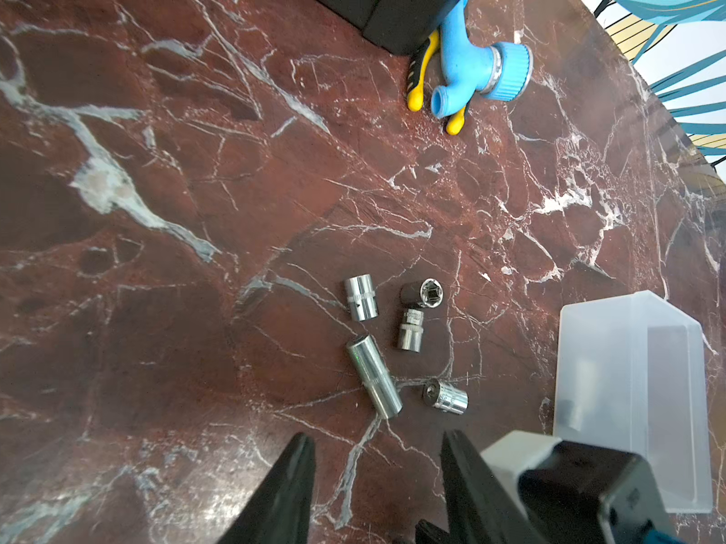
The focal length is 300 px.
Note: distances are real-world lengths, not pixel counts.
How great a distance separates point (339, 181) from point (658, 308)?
0.28 metres

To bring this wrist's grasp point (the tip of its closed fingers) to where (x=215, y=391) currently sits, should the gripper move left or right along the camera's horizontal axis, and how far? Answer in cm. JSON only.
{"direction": "left", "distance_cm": 7.9}

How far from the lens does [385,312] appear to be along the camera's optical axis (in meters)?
0.21

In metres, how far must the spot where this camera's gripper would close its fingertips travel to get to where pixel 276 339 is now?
0.10

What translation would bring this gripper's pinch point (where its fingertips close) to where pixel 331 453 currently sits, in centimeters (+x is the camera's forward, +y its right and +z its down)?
(8.4, -2.3, 4.9)

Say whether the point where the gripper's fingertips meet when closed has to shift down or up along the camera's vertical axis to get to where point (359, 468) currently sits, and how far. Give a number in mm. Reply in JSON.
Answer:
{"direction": "down", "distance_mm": 61}

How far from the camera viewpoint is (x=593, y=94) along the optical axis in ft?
1.24

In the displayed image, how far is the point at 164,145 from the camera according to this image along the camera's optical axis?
0.532 ft

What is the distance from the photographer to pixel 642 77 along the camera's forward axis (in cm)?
45.6

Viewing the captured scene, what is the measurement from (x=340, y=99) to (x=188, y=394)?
0.19m

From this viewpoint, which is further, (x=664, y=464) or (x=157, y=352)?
(x=664, y=464)

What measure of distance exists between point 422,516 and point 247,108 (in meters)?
0.26

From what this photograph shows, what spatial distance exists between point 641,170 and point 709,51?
0.22 metres

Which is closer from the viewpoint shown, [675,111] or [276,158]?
[276,158]

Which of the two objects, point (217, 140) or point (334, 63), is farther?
point (334, 63)

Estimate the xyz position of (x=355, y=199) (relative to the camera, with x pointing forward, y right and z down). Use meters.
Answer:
(0.207, -0.005, -0.046)

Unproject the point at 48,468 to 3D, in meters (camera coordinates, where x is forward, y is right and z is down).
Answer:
(0.130, -0.127, 0.075)

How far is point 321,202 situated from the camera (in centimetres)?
19.6

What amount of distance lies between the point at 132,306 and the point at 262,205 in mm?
79

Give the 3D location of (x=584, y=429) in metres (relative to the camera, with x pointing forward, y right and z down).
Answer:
(0.239, 0.180, 0.120)

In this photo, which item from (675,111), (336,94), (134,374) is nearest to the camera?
(134,374)

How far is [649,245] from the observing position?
1.303ft

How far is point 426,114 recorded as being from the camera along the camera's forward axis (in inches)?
9.62

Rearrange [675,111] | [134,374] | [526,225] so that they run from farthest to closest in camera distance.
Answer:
[675,111], [526,225], [134,374]

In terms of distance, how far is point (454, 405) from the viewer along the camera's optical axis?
200mm

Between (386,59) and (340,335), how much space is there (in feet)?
0.65

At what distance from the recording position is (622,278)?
35.4cm
